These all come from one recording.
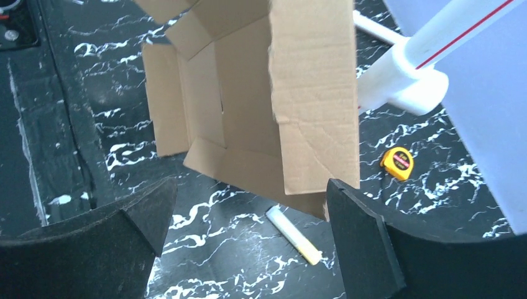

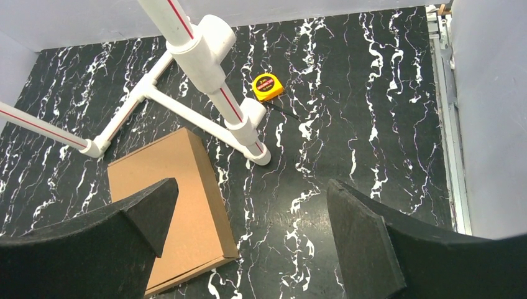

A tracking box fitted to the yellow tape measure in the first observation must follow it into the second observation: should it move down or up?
Up
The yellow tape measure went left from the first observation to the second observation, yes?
Yes
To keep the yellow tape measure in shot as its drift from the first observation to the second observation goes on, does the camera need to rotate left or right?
Left
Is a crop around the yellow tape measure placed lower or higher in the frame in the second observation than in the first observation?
Higher
